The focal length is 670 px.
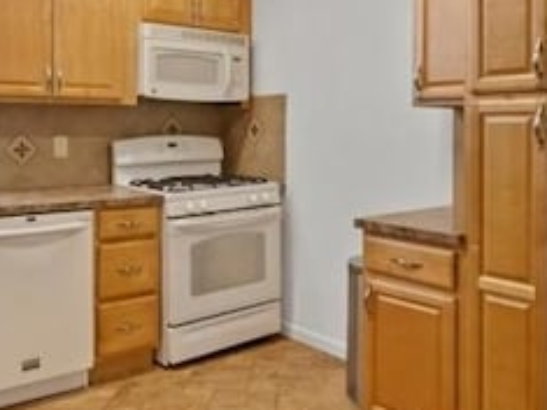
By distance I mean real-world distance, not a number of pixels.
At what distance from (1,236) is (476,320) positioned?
6.61 feet

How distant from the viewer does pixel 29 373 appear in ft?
10.3

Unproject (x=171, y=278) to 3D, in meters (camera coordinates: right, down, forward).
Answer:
(-0.54, 0.38, 3.57)

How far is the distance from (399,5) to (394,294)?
5.13 ft

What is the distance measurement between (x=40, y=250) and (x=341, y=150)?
1677mm

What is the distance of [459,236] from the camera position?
234 centimetres

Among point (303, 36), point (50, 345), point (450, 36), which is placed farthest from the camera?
point (303, 36)

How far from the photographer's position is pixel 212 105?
177 inches

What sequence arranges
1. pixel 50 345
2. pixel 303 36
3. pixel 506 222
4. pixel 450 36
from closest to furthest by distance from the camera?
pixel 506 222 < pixel 450 36 < pixel 50 345 < pixel 303 36

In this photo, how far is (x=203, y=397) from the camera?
10.8 ft

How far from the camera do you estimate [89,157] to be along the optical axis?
391 centimetres

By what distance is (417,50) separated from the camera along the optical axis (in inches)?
107

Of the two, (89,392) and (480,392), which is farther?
(89,392)

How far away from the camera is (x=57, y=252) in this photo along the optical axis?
10.4 feet

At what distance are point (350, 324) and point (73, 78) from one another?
1899 millimetres

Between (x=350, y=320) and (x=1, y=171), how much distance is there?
200cm

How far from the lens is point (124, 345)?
11.4 feet

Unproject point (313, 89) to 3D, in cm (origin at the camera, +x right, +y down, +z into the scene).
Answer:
(23, -68, 390)

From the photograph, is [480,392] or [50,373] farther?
[50,373]

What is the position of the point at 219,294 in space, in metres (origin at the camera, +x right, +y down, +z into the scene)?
(-0.30, 0.49, 3.77)

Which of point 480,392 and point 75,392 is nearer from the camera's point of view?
point 480,392

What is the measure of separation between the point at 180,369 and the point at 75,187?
118cm

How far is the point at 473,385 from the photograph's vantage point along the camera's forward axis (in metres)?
2.35
